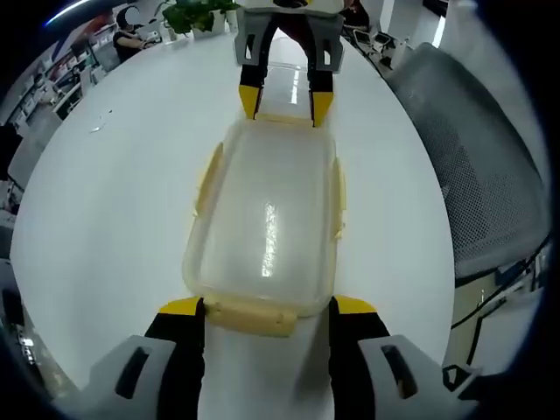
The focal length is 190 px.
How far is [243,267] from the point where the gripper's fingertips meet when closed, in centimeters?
2.3

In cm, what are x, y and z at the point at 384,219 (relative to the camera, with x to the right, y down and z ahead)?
(9.9, 0.6, 14.9)

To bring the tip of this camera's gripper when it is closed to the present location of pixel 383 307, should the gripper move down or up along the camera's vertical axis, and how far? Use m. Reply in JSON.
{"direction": "down", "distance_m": 0.027}

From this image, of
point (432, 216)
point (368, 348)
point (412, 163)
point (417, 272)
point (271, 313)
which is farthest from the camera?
point (412, 163)

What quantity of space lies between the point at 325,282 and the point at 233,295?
0.066 meters

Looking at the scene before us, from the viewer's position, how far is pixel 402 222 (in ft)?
0.484

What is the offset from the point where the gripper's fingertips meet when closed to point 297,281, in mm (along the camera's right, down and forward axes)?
(18, -2, -1)

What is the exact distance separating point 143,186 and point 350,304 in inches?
8.35

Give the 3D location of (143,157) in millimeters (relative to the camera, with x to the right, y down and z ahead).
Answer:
(-159, -65, 176)

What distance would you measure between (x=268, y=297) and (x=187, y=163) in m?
0.147

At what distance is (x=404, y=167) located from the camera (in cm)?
17.5

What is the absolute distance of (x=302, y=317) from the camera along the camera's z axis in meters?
0.116

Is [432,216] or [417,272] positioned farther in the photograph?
[432,216]

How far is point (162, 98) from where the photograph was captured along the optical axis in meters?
0.233

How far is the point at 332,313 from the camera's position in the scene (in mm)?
93

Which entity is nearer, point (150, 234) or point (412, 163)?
point (150, 234)

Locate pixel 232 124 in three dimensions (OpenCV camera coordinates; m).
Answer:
(-0.049, -0.099, 0.191)

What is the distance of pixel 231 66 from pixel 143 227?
329mm

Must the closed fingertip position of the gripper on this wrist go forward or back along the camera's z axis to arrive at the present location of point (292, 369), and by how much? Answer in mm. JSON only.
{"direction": "back", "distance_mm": 25}

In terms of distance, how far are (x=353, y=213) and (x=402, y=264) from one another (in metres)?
0.066

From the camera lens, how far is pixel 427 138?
0.270m

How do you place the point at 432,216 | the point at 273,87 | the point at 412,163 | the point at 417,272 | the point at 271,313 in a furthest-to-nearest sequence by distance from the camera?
1. the point at 273,87
2. the point at 412,163
3. the point at 432,216
4. the point at 417,272
5. the point at 271,313

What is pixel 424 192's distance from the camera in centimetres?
16.2

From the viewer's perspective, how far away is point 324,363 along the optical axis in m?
0.101

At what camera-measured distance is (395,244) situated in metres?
0.139

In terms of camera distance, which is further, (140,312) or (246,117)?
(246,117)
